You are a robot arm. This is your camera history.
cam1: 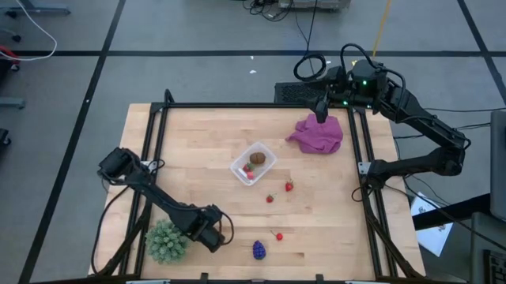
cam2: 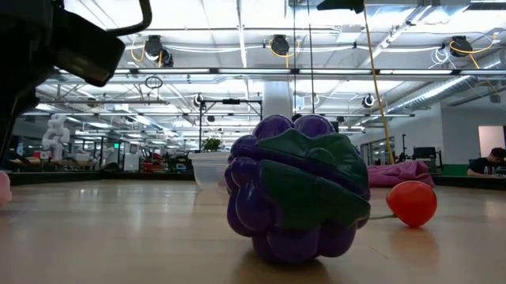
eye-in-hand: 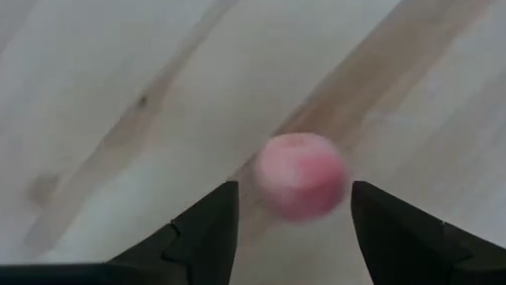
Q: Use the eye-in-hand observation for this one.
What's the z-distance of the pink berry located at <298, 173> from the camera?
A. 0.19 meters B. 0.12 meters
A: B.
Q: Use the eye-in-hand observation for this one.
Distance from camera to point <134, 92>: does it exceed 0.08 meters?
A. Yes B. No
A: A.
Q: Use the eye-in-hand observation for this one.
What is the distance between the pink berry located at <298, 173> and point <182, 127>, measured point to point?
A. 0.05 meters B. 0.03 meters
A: A.
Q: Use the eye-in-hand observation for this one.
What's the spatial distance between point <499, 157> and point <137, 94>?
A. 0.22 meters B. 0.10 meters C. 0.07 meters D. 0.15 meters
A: D.
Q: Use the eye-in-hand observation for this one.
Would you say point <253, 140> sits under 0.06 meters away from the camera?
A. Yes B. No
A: B.
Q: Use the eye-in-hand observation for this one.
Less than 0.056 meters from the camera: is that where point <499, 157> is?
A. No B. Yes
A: A.
